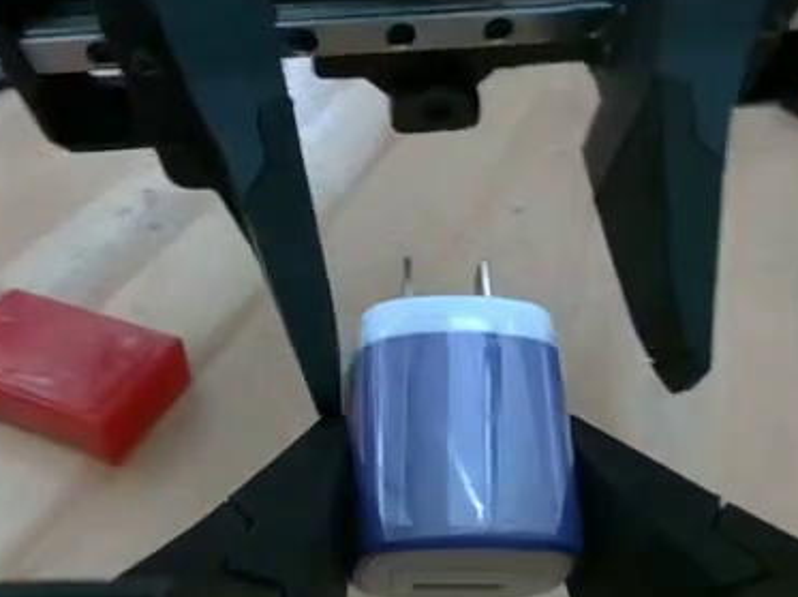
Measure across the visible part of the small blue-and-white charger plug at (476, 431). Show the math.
True span: about 2.9 cm
Opposite edges: (352, 436), (570, 428)
Apparent span = sqrt((570 - 352)^2 + (436 - 428)^2) = 218 px
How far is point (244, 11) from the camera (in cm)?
11.4
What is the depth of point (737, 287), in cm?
23.1
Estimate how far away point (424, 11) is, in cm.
13.7
